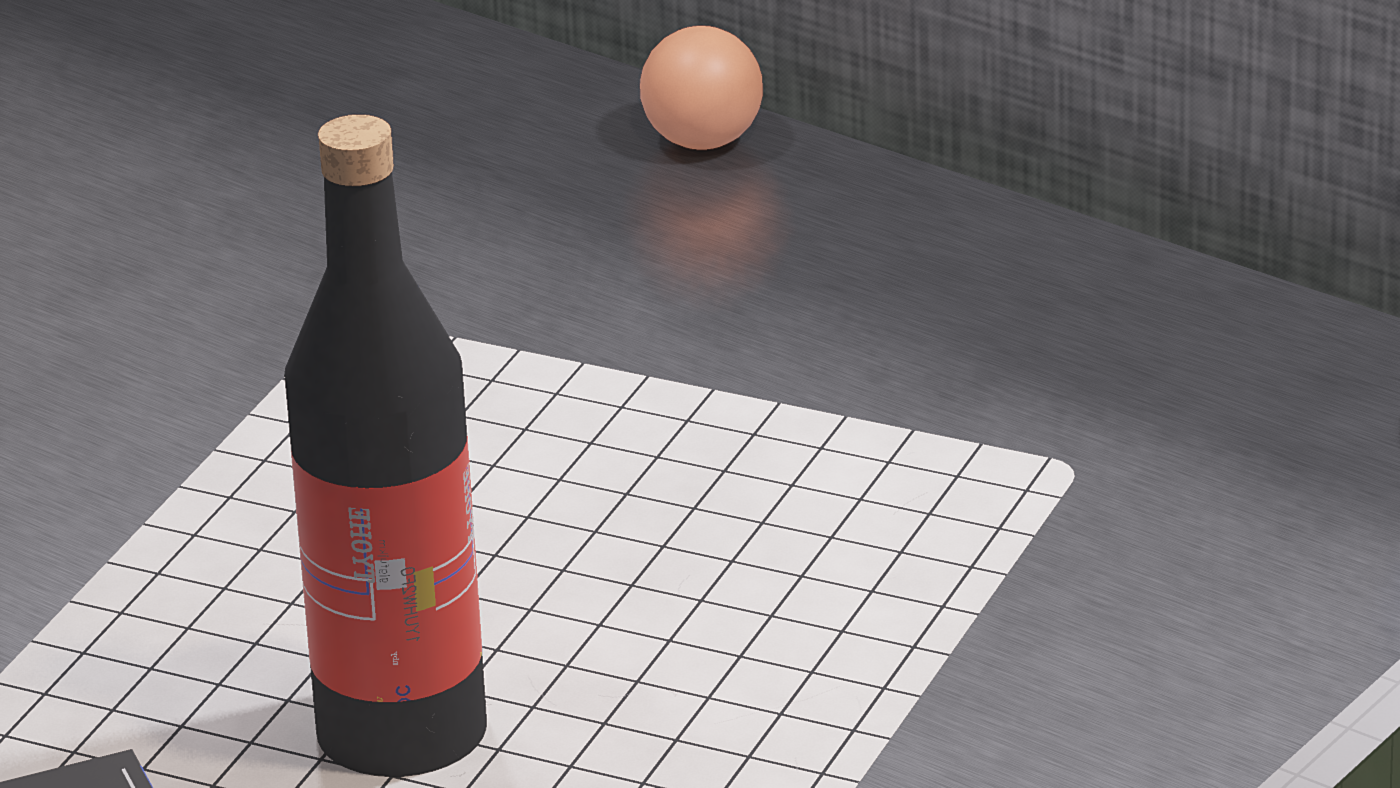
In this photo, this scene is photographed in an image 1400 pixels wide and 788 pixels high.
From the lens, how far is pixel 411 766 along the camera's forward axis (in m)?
2.394

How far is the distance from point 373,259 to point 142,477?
366mm

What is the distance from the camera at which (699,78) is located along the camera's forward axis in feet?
9.279

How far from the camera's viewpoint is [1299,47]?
2731 mm

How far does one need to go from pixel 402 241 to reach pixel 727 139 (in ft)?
0.599

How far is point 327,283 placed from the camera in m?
2.300

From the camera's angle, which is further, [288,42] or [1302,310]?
[288,42]

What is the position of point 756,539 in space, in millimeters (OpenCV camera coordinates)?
(26, 68, 2548)

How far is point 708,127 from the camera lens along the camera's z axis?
2.837 metres

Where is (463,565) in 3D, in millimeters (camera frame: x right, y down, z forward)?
(-102, 74, 2363)

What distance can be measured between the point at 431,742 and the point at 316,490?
135mm

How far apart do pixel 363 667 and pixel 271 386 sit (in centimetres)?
34.3

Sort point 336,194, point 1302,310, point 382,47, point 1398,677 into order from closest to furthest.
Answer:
point 1398,677
point 336,194
point 1302,310
point 382,47

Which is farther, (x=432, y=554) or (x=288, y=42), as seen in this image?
(x=288, y=42)

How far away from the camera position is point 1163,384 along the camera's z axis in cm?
265.3

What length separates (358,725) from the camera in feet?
7.829

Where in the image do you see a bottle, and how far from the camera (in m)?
(382,488), 2.318 m

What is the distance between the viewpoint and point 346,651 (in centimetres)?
236.7
